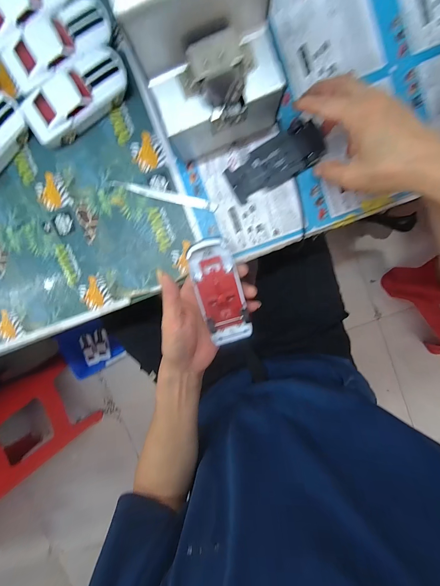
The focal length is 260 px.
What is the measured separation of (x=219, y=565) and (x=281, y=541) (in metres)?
0.056

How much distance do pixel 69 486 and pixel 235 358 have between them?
1611mm

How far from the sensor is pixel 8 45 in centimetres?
29.6

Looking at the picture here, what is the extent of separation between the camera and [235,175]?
12.85 inches

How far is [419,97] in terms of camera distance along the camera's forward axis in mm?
309

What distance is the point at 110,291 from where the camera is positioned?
1.192 ft

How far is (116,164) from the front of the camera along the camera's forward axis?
33.9 cm

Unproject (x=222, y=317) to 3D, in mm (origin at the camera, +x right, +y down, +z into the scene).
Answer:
(3, 32, 332)

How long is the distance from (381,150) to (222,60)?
16.1 cm

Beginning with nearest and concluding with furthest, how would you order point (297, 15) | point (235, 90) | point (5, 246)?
point (235, 90) → point (297, 15) → point (5, 246)

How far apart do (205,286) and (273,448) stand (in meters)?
0.220

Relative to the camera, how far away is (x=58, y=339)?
1052 mm

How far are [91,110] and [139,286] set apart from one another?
0.221 meters

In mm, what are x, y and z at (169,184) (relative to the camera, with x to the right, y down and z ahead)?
(-67, -143, 339)

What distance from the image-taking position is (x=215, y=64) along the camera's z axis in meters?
0.225

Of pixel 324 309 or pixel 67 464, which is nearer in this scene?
pixel 324 309

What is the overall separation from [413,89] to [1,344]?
64.6 cm

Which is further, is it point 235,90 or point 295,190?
point 295,190

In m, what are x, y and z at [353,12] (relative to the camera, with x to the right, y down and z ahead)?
(0.156, -0.327, 0.301)

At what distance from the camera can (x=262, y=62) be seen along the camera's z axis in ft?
0.794

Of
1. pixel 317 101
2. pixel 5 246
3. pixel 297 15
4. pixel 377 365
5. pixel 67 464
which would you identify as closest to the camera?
pixel 317 101

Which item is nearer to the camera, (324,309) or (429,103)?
(429,103)

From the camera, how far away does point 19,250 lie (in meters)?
0.361
